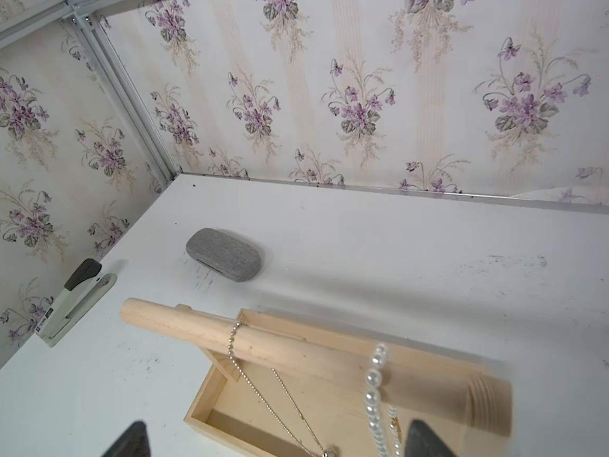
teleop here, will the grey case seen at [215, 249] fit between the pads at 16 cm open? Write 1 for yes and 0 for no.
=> 1
